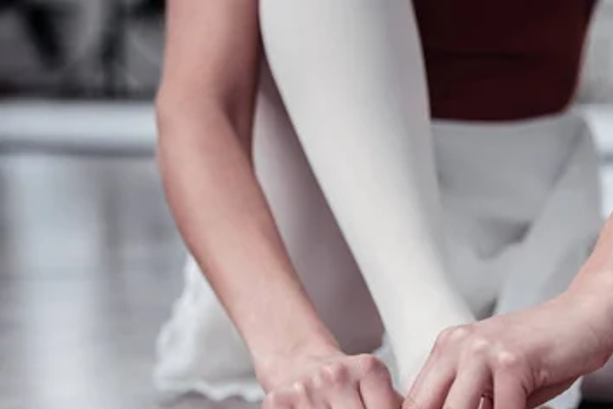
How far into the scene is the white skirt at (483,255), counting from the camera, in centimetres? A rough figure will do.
170 cm
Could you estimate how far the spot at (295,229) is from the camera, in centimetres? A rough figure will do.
164 cm
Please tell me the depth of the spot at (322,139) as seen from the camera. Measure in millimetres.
1392 mm
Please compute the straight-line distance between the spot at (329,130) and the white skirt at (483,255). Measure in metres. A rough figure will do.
0.34 m
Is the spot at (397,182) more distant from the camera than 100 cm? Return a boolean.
true
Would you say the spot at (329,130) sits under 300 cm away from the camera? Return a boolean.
true
